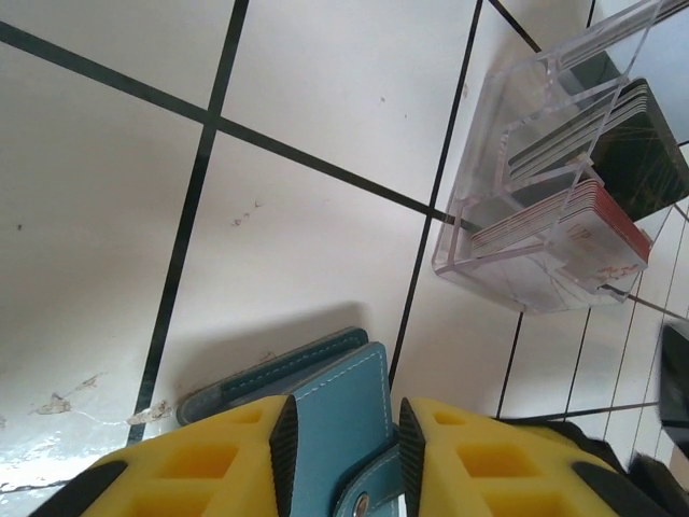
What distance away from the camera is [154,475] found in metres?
0.060

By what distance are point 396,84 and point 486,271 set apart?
88 millimetres

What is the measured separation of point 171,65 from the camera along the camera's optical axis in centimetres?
11.0

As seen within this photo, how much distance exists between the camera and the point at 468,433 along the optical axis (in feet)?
0.235

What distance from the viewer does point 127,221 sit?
0.358 feet

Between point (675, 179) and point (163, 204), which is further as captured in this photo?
point (675, 179)

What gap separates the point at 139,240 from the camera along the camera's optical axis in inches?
4.39

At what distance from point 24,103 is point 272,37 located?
6.8 cm

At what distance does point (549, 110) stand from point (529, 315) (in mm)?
126

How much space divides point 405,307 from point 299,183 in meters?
0.074

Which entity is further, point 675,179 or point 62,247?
point 675,179

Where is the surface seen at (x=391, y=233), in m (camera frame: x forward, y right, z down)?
(0.170, 0.019, -0.011)

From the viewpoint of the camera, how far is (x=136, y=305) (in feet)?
0.371

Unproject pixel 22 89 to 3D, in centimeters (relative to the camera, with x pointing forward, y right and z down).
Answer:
(9.2, -7.0, -3.7)

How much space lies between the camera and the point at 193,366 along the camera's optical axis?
126 mm

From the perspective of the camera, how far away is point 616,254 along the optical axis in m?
0.194

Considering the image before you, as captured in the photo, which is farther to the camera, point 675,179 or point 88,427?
point 675,179
